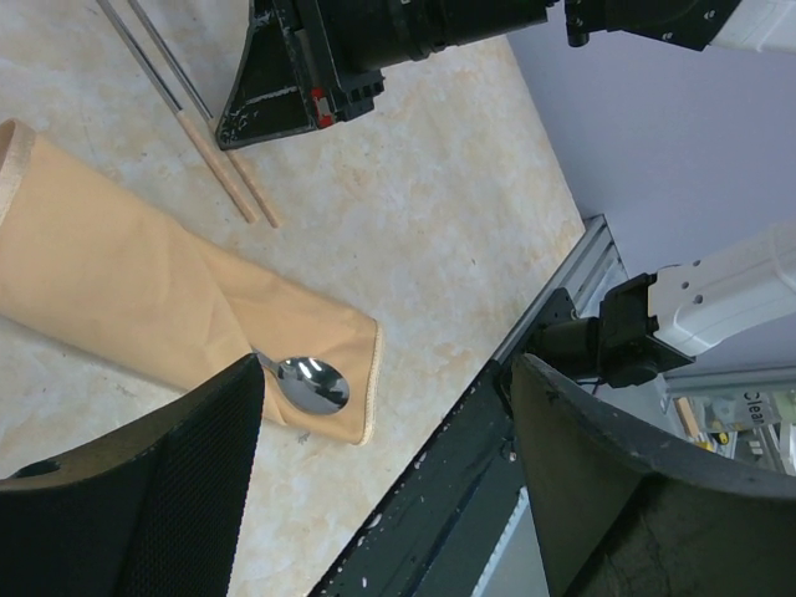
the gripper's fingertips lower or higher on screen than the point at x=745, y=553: Higher
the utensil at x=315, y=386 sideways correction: Left by 4.5 cm
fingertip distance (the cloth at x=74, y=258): 17.8 cm
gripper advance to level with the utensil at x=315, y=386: 9.1 cm
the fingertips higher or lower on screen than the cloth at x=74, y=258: Lower
